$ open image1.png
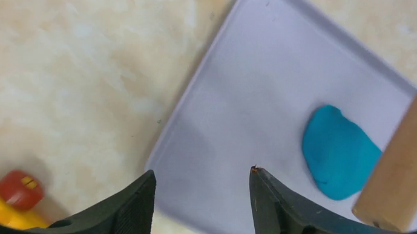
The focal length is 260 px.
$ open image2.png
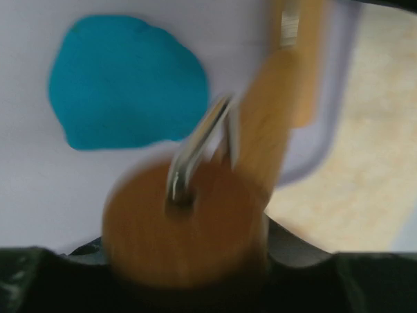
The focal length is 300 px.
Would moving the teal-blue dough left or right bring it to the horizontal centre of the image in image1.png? Left
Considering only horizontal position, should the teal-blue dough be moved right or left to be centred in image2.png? Right
